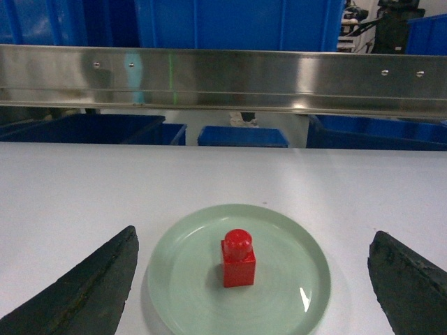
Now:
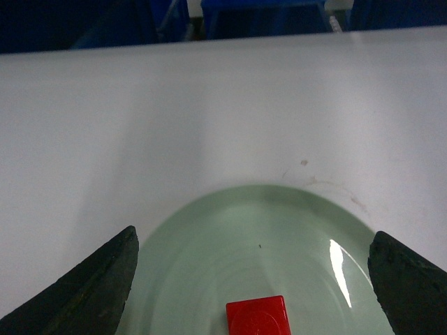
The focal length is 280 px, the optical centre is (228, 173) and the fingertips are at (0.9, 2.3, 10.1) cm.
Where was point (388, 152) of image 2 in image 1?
[312, 200]
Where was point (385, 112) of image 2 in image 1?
[311, 183]
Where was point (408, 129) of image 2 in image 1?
[323, 191]
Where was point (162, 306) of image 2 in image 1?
[178, 265]
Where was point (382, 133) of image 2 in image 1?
[309, 192]
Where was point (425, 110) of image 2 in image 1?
[333, 184]
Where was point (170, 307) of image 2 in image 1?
[183, 266]
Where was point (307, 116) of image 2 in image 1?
[267, 182]
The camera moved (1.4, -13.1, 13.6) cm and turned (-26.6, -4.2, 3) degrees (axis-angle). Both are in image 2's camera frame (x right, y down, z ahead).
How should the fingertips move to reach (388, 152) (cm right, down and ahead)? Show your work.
Match in image 1: (312, 200)
Lens distortion: small
Corrected for the turn = (312, 200) rotated by (26.6, 4.2, -3) degrees = (340, 58)
Disparity in y = 58 - 152 = -94 px
Pixels from centre = 58 - 173 = -115 px
Depth = (focal length * move down - pixels from centre * move ahead) / disparity = (280 * (-13.1) - (-115) * 13.6) / (-94) = (-3668 - (-1564)) / (-94) = -2104 / (-94) = 22.4 cm
Right of the camera = (x - centre x) * depth / focal length = (388 - 228) * 22.4 / 280 = 12.8 cm
Down from the camera = (y - centre y) * depth / focal length = (152 - 173) * 22.4 / 280 = -1.7 cm
From the fingertips = (right, down, depth) - fingertips = (12.8, -1.7, 22.4) - (0.9, 2.3, 10.1) = (11.9, -4.0, 12.3) cm
Between the fingers? no
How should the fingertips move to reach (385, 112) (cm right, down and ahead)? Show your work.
Match in image 1: (311, 183)
Lens distortion: small
Corrected for the turn = (311, 183) rotated by (26.6, 4.2, -3) degrees = (341, 38)
Disparity in y = 38 - 112 = -74 px
Pixels from centre = 38 - 173 = -135 px
Depth = (focal length * move down - pixels from centre * move ahead) / disparity = (280 * (-13.1) - (-135) * 13.6) / (-74) = (-3668 - (-1836)) / (-74) = -1832 / (-74) = 24.8 cm
Right of the camera = (x - centre x) * depth / focal length = (385 - 228) * 24.8 / 280 = 13.9 cm
Down from the camera = (y - centre y) * depth / focal length = (112 - 173) * 24.8 / 280 = -5.4 cm
From the fingertips = (right, down, depth) - fingertips = (13.9, -5.4, 24.8) - (0.9, 2.3, 10.1) = (13.0, -7.7, 14.7) cm
Between the fingers? no
